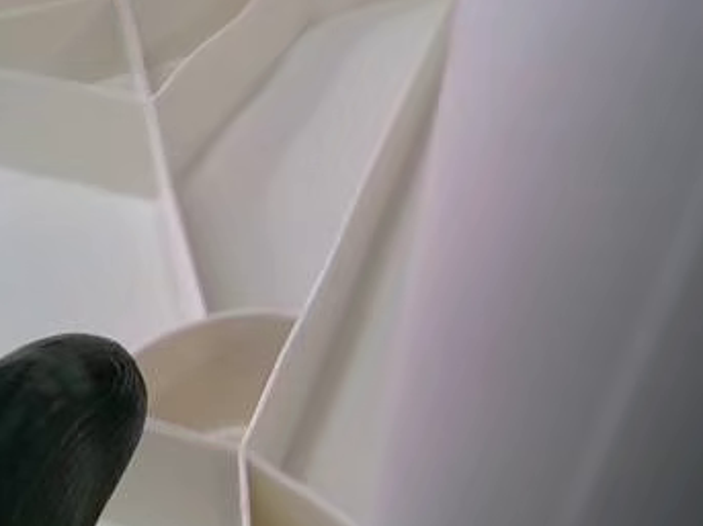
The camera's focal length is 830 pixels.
| camera depth of the surface at column 7, row 445 | 67 millimetres |
| the surface at column 46, row 488 to the surface at column 7, row 445 dist | 6 millimetres |
| more distant of the surface at column 335, row 31 / the surface at column 220, row 119 | The surface at column 335, row 31 |
